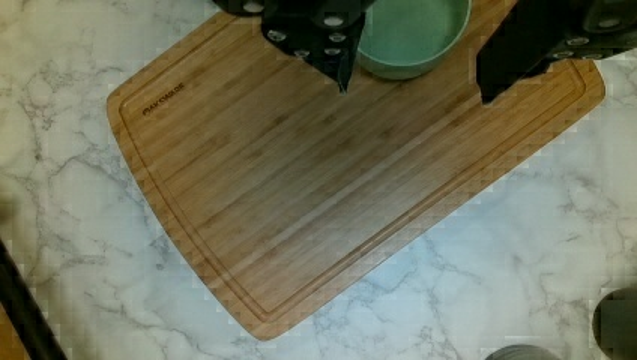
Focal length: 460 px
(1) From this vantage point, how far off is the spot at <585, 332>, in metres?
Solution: 0.419 metres
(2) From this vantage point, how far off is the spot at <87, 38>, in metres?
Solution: 0.489 metres
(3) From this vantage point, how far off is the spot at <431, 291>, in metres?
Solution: 0.432 metres
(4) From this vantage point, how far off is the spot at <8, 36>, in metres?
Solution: 0.498 metres
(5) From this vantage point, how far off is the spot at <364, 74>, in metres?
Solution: 0.448 metres
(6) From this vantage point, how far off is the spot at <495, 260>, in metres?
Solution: 0.432 metres
